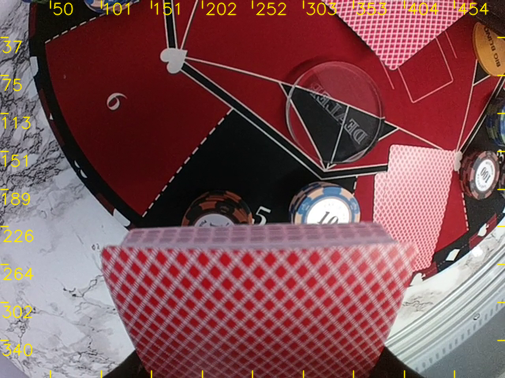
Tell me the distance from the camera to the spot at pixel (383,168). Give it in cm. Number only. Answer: 16.3
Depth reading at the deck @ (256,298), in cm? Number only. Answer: 4.6
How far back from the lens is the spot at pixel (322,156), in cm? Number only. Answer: 15.4
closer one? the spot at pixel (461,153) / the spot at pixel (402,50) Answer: spot at pixel (402,50)
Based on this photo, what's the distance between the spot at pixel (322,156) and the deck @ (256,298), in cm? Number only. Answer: 12.2
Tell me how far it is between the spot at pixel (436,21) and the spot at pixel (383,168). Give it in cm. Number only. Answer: 11.7
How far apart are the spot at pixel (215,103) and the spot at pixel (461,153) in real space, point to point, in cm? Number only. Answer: 18.4
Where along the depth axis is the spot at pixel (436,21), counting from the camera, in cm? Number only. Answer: 12.9
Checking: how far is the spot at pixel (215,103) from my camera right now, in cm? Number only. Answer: 14.4
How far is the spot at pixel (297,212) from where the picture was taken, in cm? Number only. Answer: 14.6
